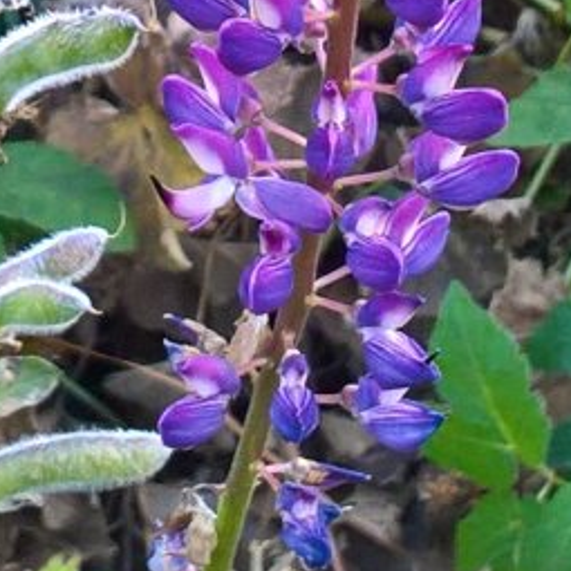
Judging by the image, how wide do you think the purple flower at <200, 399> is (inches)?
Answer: 0.5 inches
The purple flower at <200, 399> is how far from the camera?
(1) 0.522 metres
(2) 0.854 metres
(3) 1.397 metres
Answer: 1
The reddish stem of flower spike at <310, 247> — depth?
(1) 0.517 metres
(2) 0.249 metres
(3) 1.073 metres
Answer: 1
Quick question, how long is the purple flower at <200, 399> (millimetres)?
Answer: 17 millimetres
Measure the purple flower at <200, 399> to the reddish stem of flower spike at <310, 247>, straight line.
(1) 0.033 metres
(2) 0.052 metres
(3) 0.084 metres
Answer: 1
